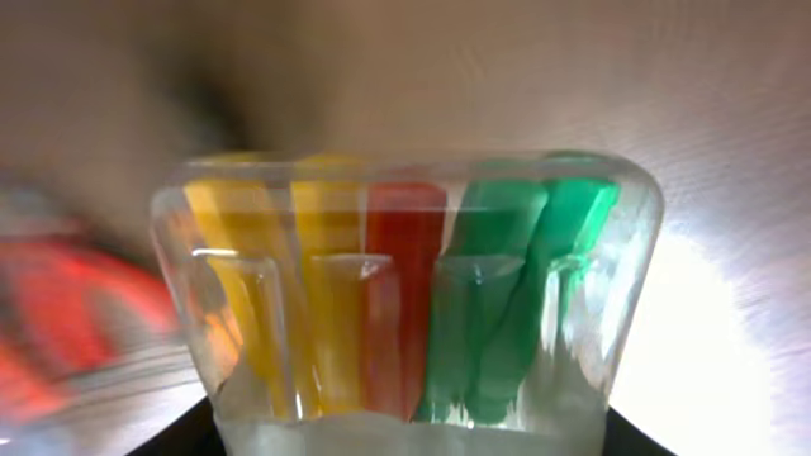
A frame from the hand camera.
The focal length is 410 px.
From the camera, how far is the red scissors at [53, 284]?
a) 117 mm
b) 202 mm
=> b
